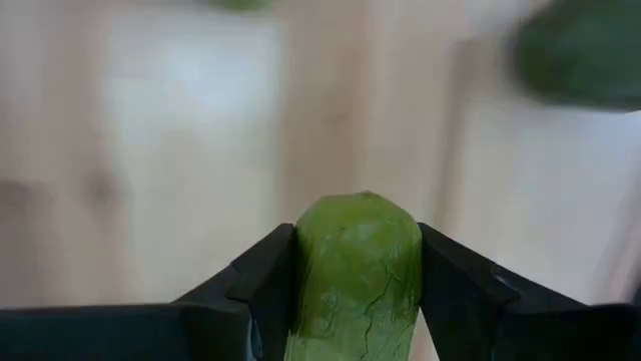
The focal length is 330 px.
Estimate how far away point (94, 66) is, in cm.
16.2
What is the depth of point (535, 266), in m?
0.20
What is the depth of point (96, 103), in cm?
16.7
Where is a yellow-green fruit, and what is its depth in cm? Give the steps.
Location: (359, 234)
Edges: (299, 273), (420, 283)
Size in pixels = sqrt((420 - 299)**2 + (283 - 273)**2) = 121 px
Actual size ~ 3.4 cm
Distance from the camera = focal length * actual size / size in pixels = 330 * 3.4 / 121 = 9.3 cm
